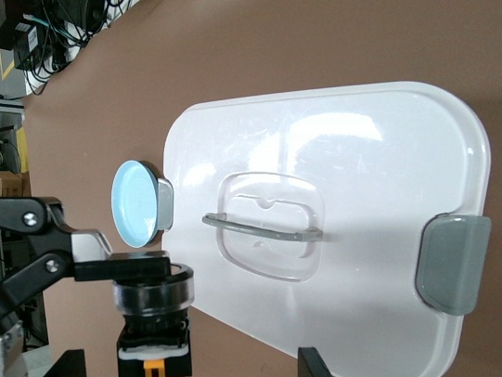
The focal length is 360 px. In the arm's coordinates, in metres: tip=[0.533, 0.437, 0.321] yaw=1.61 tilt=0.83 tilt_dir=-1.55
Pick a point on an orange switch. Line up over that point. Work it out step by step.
Orange switch: pixel (153, 346)
Spot straight below the gripper: (191, 355)
Gap right in the image ≈ -0.008 m
Gap up in the image ≈ 0.006 m
Image right, in the arm's axes = (cos(yaw), sin(yaw)) = (cos(1.61), sin(1.61)) = (-0.039, 0.999)
Image up, in the arm's axes = (-sin(yaw), cos(yaw)) = (-0.999, -0.039)
Move = gap right * image right + gap up * image up = -0.008 * (-0.039, 0.999) + 0.006 * (-0.999, -0.039) = (-0.006, -0.008) m
Target = tip + move = (0.533, 0.437) + (-0.006, -0.008) = (0.527, 0.429) m
Length of the move = sqrt((-0.006)^2 + (-0.008)^2) = 0.010 m
Lined up before moving (within 0.02 m)? 0.010 < 0.02, so yes
